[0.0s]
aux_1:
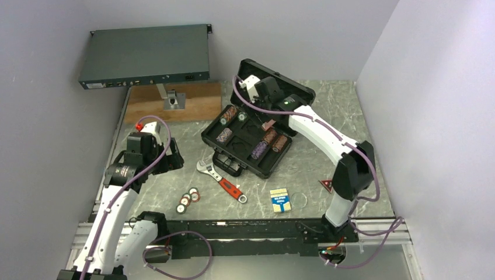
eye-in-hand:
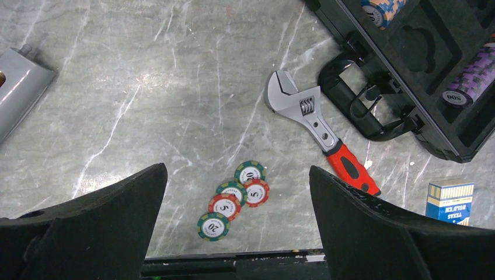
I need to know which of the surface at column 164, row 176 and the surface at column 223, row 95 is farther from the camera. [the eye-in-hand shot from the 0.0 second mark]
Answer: The surface at column 223, row 95
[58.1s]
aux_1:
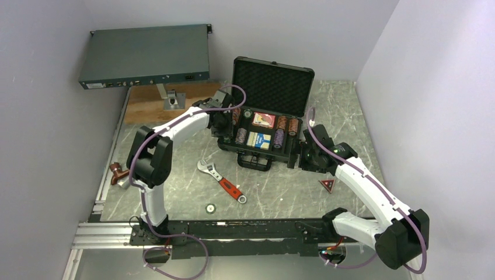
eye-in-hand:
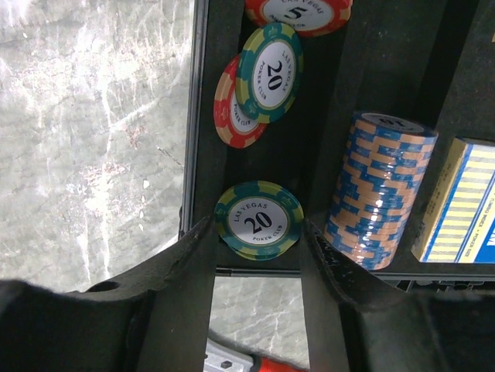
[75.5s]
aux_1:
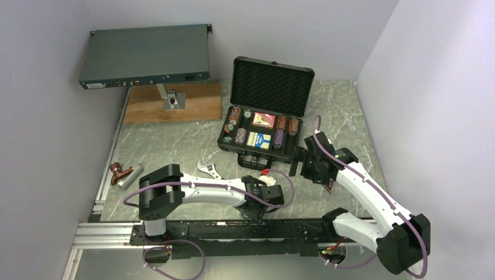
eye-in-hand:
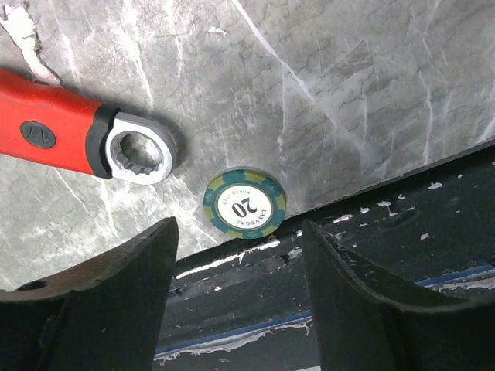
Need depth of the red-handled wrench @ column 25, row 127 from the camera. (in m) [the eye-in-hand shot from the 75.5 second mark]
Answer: About 0.14 meters
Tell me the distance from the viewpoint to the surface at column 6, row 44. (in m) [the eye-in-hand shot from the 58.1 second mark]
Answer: About 0.16 meters
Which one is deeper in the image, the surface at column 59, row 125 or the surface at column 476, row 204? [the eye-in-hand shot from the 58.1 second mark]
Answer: The surface at column 59, row 125
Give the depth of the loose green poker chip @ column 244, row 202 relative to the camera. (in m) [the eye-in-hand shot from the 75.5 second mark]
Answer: About 0.16 meters
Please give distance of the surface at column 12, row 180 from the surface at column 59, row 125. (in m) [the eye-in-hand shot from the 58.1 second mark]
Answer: About 0.04 meters
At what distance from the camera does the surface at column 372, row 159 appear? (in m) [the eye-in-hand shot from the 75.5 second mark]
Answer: About 0.14 meters
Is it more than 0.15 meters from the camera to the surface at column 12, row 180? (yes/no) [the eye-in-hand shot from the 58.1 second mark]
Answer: Yes
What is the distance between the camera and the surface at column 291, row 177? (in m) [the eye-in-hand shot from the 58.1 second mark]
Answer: About 0.17 meters
